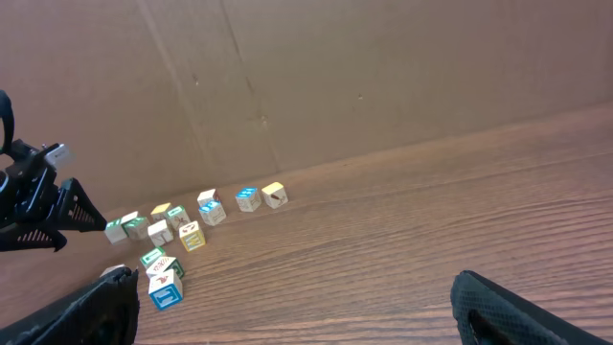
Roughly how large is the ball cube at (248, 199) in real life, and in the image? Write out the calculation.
Real span ≈ 4.4 cm
Edges: (244, 188), (253, 211)
Span in the image = sqrt((253 - 244)^2 + (211 - 188)^2) = 25 px
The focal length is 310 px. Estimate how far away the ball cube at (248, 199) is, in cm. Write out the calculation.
Distance = focal length * real span / span in the image = 310 * 4.4 / 25 = 54.6 cm
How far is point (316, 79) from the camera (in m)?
0.57
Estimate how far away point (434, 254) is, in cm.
33.7
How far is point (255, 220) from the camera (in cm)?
50.9
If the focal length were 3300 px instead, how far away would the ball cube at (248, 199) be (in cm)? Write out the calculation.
Distance = focal length * real span / span in the image = 3300 * 4.4 / 25 = 580.8 cm
